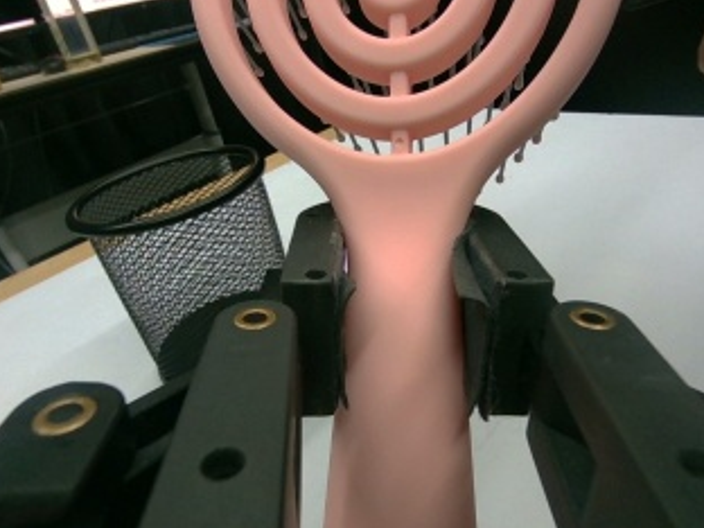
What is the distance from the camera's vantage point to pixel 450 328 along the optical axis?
0.079m

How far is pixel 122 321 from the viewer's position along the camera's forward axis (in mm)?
317

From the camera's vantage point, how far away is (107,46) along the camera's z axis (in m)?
1.359

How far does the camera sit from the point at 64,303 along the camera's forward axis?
35.4 centimetres

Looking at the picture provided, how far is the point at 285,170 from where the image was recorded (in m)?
0.498

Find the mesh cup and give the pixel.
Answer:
[177,247]

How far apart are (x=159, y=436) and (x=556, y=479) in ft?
0.181

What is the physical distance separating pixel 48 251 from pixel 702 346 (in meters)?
1.744

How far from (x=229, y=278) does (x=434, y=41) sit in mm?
160

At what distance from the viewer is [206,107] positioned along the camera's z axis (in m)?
1.720

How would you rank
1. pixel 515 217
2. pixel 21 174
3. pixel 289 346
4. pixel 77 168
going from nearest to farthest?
pixel 289 346 < pixel 515 217 < pixel 21 174 < pixel 77 168

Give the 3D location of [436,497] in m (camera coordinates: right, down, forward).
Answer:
(0.013, 0.036, 0.076)

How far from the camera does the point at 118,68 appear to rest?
3.574 ft

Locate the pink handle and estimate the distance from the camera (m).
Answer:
[402,366], 0.077 m

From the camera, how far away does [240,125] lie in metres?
1.808

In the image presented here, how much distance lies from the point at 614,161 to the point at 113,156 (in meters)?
1.731

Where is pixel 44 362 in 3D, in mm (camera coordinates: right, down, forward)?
(-185, 59, 294)

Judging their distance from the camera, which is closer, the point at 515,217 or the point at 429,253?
the point at 429,253

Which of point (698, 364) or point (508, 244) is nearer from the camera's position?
point (508, 244)
